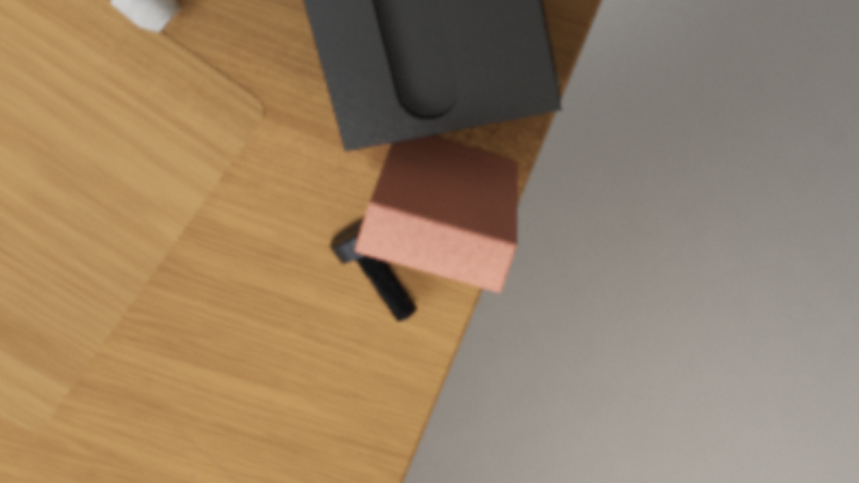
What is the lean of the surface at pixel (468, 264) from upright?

90°

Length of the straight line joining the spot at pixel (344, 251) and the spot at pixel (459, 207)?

8.2 cm

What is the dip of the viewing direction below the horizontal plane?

66°

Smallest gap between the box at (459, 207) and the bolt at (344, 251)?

2.1 cm

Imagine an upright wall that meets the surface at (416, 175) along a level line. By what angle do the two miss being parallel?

0°

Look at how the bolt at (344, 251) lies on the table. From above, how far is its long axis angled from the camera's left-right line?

58°

